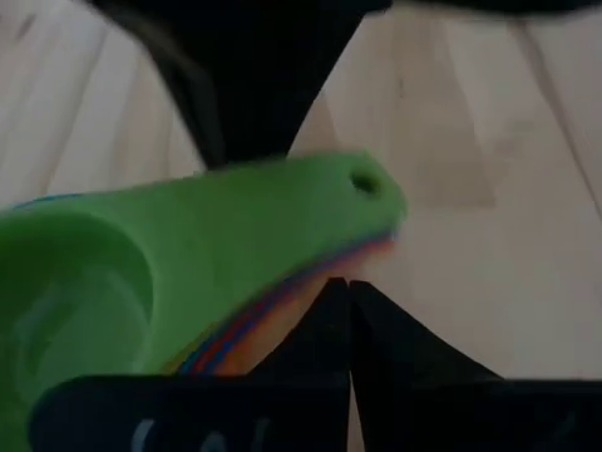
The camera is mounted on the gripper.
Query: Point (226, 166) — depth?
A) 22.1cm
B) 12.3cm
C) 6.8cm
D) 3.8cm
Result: B) 12.3cm
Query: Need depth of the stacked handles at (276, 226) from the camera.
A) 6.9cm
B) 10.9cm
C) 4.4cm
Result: B) 10.9cm
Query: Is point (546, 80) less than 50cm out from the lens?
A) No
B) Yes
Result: B) Yes
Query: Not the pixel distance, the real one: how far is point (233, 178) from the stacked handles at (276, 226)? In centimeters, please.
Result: 1.8cm
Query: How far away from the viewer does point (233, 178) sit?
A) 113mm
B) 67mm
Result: A) 113mm
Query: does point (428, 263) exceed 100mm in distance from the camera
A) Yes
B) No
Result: A) Yes
